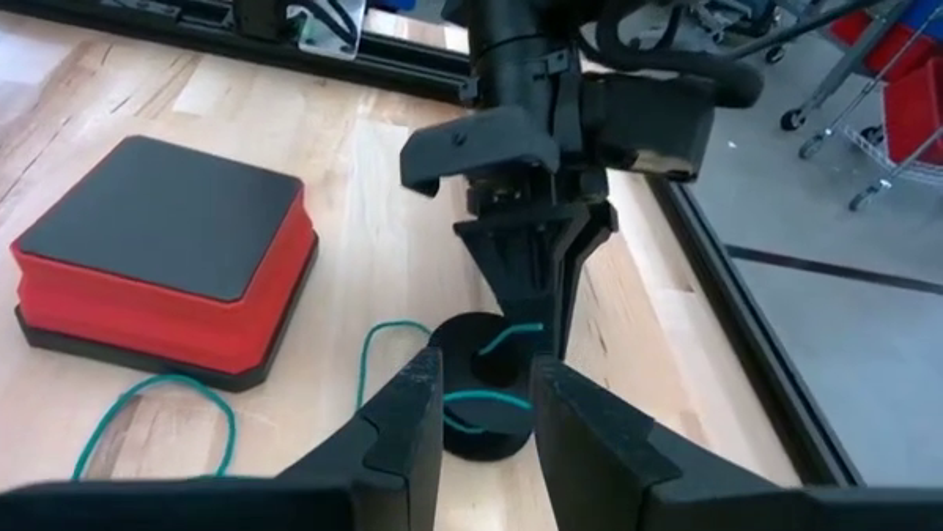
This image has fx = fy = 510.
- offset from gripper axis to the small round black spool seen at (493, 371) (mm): right by 15, down by 73
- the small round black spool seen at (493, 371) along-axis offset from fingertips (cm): 13
